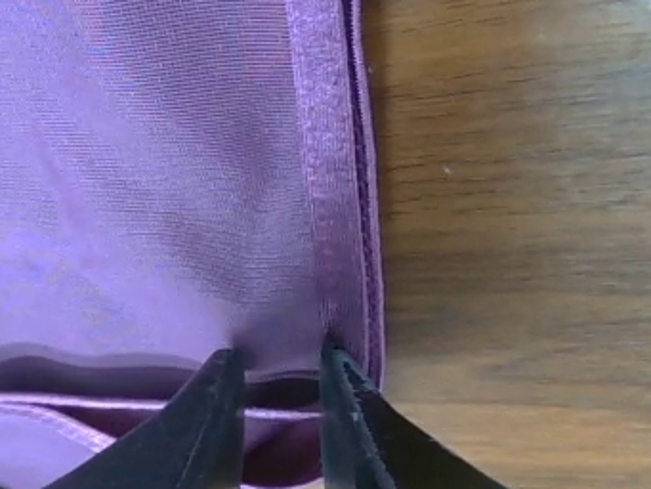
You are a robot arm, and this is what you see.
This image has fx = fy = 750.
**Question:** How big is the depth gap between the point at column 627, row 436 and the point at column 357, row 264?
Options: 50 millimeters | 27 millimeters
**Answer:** 27 millimeters

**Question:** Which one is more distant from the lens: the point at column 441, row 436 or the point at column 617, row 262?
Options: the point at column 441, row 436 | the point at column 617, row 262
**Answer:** the point at column 441, row 436

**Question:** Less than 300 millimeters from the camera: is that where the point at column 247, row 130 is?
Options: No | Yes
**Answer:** Yes

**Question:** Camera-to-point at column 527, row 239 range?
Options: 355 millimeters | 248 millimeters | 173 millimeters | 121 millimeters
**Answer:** 121 millimeters

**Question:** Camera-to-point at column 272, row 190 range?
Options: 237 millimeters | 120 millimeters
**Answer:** 120 millimeters

